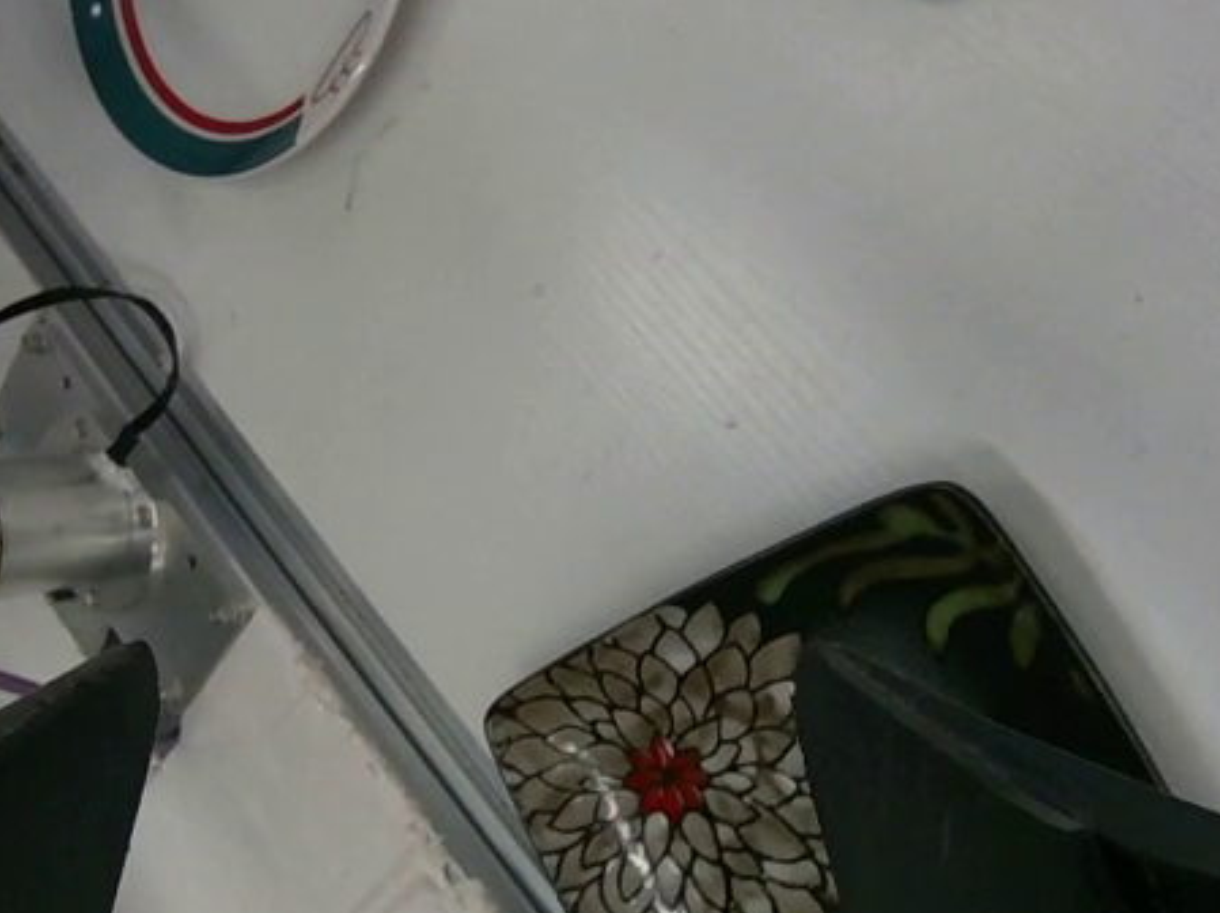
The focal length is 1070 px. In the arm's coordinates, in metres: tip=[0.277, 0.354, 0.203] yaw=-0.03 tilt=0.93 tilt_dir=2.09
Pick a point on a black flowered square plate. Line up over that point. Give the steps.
Black flowered square plate: at (653, 770)
Where the gripper would land: (854, 535)
Offset right in the image ≈ -0.070 m
Offset up in the image ≈ -0.087 m
Image right, in the arm's axes = (cos(yaw), sin(yaw)) = (cos(-0.03), sin(-0.03)) = (1.000, -0.030)
Image up, in the arm's axes = (-sin(yaw), cos(yaw)) = (0.030, 1.000)
Move = offset right × image right + offset up × image up = -0.070 × (1.000, -0.030) + (-0.087) × (0.030, 1.000) = (-0.073, -0.085) m
Target = tip + move = (0.277, 0.354) + (-0.073, -0.085) = (0.204, 0.269) m
Length of the move = √((-0.073)² + (-0.085)²) = 0.112 m
Lined up before the move (within 0.02 m)? 0.112 ≥ 0.02, so no
